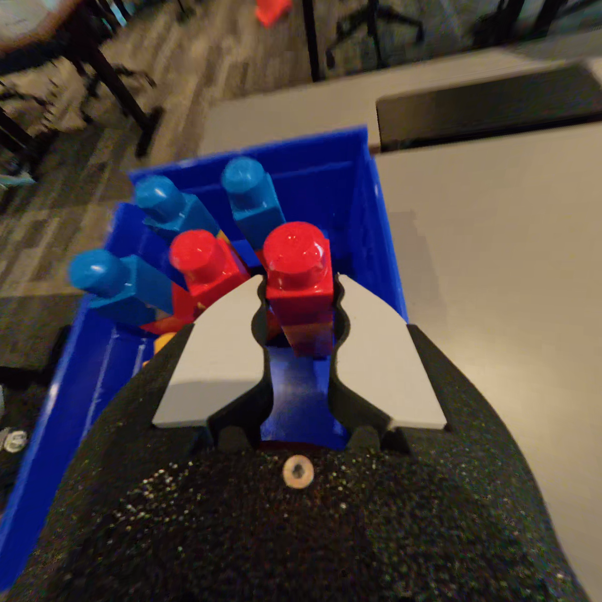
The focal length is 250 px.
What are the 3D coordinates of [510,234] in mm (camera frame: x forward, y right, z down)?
(248, 206, -65)

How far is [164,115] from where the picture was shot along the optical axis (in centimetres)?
199.3

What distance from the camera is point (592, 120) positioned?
0.292 meters

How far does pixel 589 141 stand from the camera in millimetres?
273

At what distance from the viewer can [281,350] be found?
246 millimetres

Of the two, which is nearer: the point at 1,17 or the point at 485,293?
the point at 485,293

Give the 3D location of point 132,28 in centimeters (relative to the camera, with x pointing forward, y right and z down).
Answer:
(288.5, -192.9, -311.8)

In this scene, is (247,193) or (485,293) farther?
(485,293)

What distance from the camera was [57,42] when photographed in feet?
4.599

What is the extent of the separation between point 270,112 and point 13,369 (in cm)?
143.6

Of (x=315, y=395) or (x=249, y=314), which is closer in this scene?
(x=249, y=314)

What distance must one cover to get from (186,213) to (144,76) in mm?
3050

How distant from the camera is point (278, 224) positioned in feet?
0.581

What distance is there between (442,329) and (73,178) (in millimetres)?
2636

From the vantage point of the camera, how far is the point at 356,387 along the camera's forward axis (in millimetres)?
72

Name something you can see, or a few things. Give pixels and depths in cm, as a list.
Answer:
- blue plastic bin (371, 208): 18.1 cm
- red-topped three-block plastic tower (299, 286): 11.4 cm

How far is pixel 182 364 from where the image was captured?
7.8 cm

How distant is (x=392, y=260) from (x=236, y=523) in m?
0.138
